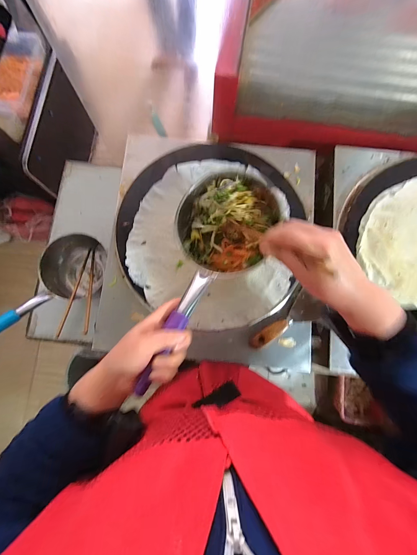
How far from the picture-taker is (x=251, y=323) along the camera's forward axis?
0.513 metres

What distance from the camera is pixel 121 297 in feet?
1.680

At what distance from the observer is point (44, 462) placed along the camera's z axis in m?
0.257

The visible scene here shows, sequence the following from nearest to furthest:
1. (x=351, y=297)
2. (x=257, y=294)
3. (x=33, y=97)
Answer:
(x=351, y=297)
(x=257, y=294)
(x=33, y=97)

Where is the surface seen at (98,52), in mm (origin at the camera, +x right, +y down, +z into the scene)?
(-706, -1442, 1586)

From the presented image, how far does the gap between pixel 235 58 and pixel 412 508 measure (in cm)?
67.7

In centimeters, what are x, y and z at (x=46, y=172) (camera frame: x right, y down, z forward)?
(-68.7, -44.3, 103.8)

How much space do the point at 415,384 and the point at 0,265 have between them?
1.877 m

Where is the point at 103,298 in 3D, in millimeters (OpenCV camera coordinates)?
(-218, 43, 510)

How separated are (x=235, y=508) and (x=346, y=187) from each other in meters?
0.602

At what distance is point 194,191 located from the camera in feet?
1.319

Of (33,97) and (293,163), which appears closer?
(293,163)

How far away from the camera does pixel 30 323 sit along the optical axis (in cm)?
61.8

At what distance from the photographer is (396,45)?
606 mm

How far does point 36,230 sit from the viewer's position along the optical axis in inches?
48.81

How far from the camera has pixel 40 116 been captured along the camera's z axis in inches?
38.23

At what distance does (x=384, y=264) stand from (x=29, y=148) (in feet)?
4.022

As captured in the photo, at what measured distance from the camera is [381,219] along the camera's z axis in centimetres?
50.8

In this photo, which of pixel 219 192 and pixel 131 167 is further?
pixel 131 167

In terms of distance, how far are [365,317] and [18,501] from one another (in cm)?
39.0

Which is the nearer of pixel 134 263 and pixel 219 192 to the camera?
pixel 219 192

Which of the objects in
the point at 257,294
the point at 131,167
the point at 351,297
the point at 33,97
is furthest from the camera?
the point at 33,97

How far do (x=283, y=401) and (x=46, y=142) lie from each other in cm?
124.7
